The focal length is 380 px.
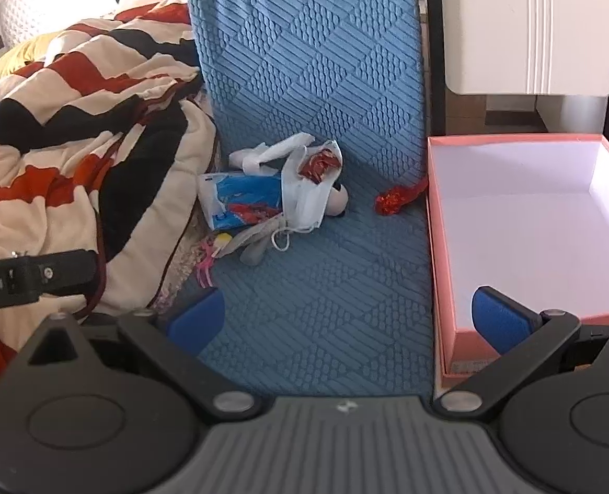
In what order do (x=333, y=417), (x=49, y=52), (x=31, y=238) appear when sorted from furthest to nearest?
(x=49, y=52)
(x=31, y=238)
(x=333, y=417)

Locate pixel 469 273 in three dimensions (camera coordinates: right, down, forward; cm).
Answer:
(22.1, 4.0, 48.7)

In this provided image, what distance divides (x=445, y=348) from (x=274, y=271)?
282mm

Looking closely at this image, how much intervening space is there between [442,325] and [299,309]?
195mm

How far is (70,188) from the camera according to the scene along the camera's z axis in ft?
1.559

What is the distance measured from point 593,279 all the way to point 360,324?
13.10 inches

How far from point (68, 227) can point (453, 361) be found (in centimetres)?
47.6

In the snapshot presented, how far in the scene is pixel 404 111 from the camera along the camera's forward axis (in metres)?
0.537

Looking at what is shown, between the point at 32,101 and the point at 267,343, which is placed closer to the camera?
the point at 267,343

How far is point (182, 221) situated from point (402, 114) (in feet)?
1.223

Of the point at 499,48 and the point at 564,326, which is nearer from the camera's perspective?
the point at 564,326

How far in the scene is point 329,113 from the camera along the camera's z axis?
58.3 cm

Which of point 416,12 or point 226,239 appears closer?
point 416,12

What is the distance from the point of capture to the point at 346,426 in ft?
0.180

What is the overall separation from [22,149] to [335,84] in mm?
587

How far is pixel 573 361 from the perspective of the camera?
72 millimetres

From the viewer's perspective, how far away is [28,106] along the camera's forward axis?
1.850ft

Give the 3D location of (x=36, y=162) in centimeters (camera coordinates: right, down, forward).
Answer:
(-45.6, -12.1, 52.4)

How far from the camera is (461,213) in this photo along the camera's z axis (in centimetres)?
57.1

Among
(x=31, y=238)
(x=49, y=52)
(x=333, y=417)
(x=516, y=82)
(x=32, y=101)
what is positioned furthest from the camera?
(x=49, y=52)

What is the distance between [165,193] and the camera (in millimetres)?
543

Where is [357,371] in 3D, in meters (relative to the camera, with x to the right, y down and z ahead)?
(0.059, 0.147, 0.435)

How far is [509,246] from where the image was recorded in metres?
0.505
